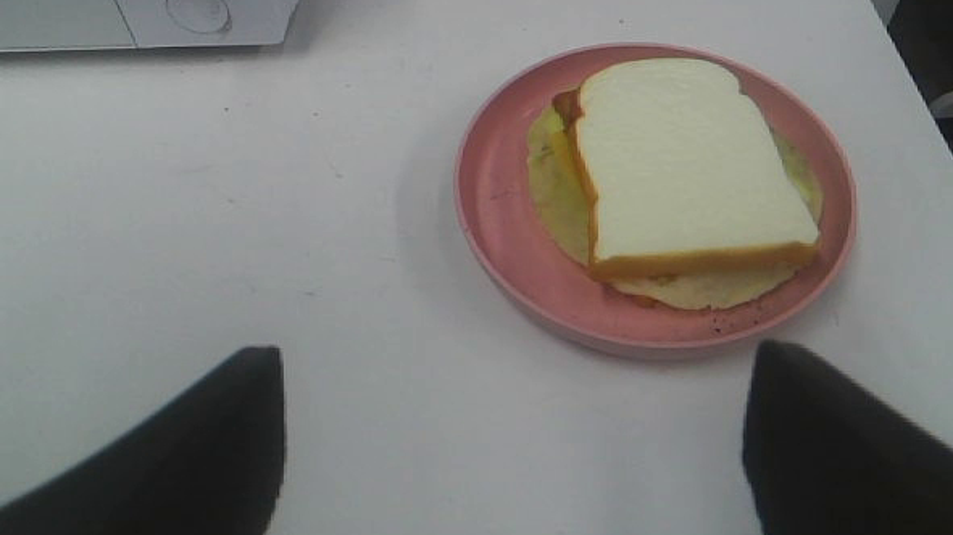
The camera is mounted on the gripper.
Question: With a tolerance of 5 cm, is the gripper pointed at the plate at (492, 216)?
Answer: No

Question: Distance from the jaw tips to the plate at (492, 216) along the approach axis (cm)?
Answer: About 30.7 cm

